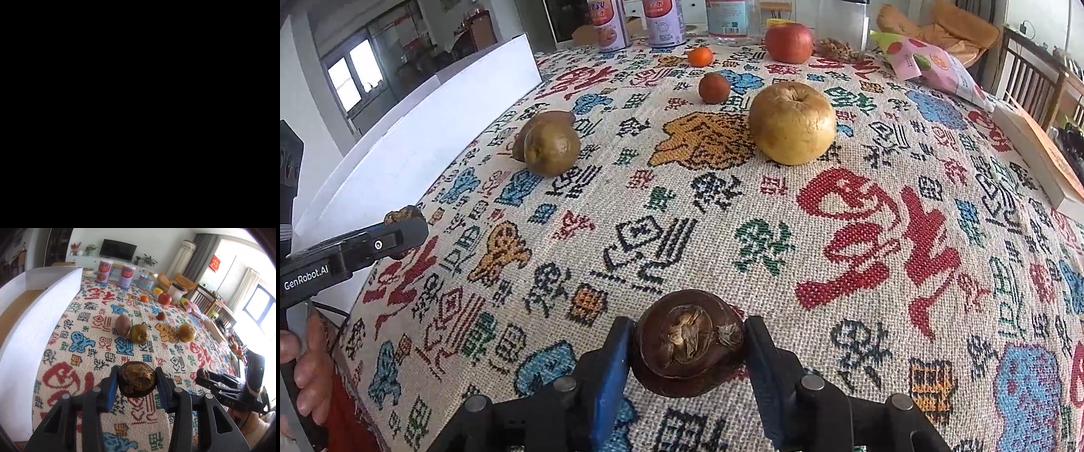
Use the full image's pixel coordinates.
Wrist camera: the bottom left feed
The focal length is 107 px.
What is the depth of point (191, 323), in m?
0.491
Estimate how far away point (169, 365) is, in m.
0.256
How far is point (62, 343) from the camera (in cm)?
19.2
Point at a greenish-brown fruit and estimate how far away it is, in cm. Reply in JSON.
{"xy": [139, 333], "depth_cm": 24.1}
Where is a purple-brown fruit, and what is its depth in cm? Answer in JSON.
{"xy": [122, 324], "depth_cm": 24.7}
